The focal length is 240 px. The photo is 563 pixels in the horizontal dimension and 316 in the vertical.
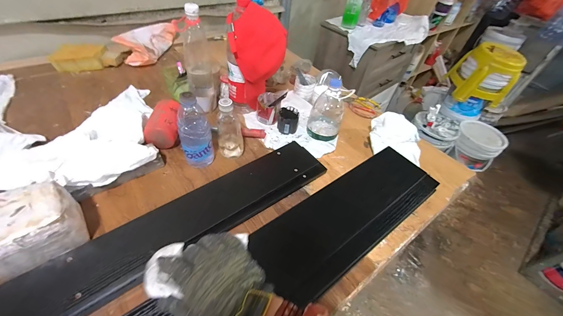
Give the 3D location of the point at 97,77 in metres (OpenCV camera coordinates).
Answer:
(-0.625, -0.273, 0.808)

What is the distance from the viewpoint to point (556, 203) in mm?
1737

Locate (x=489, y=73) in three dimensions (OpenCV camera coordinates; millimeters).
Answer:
(1424, -580, 1628)

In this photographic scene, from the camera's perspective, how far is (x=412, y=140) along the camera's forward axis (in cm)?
69.0

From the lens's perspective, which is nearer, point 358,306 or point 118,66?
point 118,66

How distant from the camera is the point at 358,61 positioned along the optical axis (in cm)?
132.3

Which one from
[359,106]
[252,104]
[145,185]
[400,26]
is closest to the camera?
[145,185]

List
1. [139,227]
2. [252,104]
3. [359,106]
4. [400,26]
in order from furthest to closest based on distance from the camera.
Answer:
[400,26], [359,106], [252,104], [139,227]

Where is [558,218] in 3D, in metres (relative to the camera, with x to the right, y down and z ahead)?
(1.871, 0.407, 1.603)

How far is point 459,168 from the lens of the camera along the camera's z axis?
70.7 centimetres

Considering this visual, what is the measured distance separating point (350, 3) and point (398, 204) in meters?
1.267

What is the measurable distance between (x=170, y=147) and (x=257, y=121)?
26.3 centimetres

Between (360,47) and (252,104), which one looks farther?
(360,47)

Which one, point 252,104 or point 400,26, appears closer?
point 252,104

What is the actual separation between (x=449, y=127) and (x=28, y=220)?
2.013m

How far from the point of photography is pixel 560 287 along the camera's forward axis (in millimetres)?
1338

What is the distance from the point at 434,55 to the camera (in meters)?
2.331

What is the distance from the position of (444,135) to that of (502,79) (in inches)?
22.11

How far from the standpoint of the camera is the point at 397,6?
1.452 meters

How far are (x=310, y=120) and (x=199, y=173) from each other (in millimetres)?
367

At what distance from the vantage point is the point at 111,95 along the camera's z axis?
2.483 feet

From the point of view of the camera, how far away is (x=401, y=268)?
129.1 centimetres

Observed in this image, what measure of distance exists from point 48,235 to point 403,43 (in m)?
1.690
